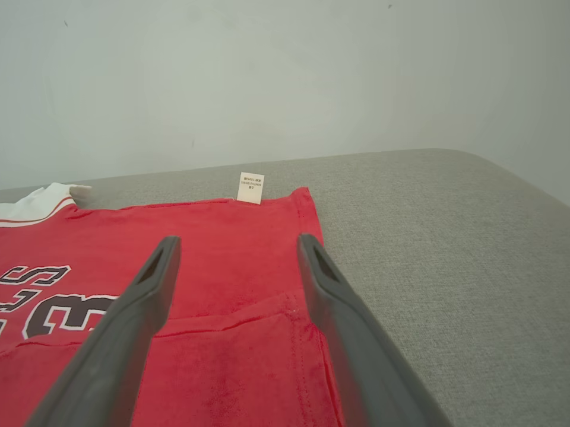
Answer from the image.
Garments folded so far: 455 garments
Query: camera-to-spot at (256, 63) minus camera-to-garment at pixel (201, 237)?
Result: 27.7 cm
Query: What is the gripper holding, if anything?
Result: Nothing that can be seen
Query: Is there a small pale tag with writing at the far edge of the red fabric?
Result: Yes, a small pale tag with writing is at the far edge of the red fabric.
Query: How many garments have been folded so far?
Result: 455 garments
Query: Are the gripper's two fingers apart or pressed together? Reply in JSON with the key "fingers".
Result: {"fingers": "apart"}
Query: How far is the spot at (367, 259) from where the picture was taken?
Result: 24.7 cm
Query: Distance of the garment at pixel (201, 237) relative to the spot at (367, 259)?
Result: 15.2 cm
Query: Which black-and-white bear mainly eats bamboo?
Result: The giant panda
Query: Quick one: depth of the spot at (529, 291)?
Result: 21.8 cm
